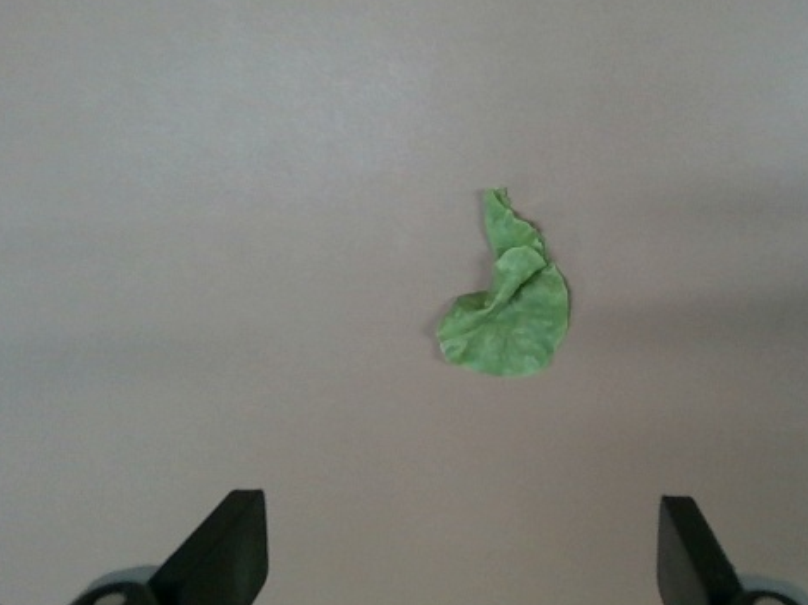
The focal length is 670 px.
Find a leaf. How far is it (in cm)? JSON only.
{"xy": [506, 329], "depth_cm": 52.3}
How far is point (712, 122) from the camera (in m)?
0.490
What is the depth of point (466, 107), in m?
0.495
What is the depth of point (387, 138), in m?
0.502
